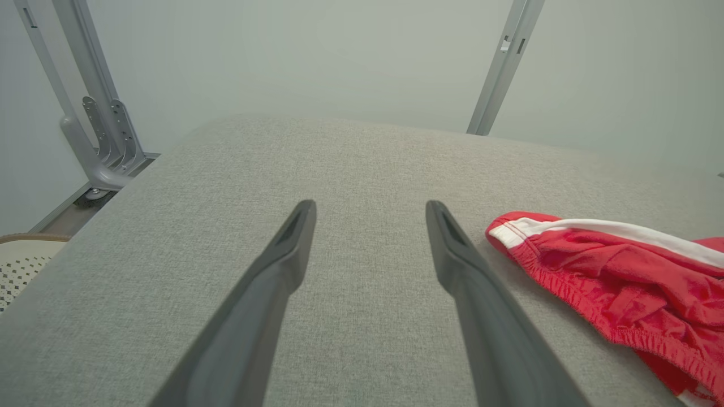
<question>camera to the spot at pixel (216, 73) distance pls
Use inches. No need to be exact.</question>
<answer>The spot at pixel (216, 73) has a depth from the camera of 27 inches.</answer>
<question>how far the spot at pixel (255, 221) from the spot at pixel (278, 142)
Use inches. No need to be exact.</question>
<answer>Measured in 3D, the distance from the spot at pixel (255, 221) to the spot at pixel (278, 142) is 6 inches.</answer>
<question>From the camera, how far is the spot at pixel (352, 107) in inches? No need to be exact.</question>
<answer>The scene depth at the spot at pixel (352, 107) is 29 inches.</answer>
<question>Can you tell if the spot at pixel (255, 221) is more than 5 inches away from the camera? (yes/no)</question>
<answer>Yes</answer>
